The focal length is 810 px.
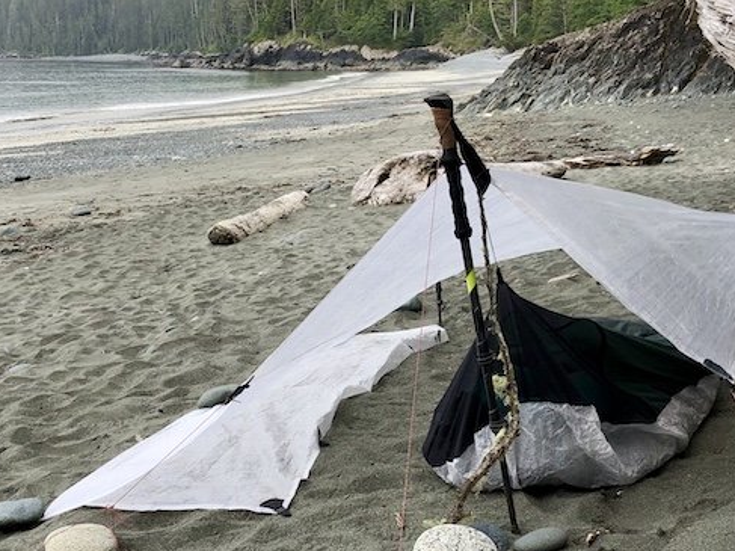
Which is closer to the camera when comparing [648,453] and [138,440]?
[648,453]

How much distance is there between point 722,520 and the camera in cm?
351

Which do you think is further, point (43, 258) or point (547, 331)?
point (43, 258)

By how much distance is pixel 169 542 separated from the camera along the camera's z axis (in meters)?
3.86

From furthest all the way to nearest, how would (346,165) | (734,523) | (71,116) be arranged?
(71,116)
(346,165)
(734,523)

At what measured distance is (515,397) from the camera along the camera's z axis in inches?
144

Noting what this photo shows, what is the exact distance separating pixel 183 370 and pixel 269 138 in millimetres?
19241

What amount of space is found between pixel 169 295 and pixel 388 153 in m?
10.2

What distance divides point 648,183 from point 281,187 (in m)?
6.17

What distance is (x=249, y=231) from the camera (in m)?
10.5

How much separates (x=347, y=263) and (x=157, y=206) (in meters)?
6.05

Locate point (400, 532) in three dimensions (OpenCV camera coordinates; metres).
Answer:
(0.15, 1.22, 3.78)

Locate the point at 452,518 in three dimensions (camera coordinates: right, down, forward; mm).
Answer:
(389, 1133, 3741)

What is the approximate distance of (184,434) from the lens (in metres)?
4.50

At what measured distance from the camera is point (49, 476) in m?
4.60

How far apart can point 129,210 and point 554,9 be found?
7066cm

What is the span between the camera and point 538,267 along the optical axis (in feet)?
25.1

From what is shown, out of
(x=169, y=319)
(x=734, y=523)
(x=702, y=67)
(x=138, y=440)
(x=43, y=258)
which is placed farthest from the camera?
(x=702, y=67)

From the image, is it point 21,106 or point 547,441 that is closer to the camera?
point 547,441

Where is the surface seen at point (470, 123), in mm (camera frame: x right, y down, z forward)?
(2718, -4087, 22302)

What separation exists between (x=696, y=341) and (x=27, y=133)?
103ft

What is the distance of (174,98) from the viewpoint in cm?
5015

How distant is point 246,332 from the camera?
6.76m
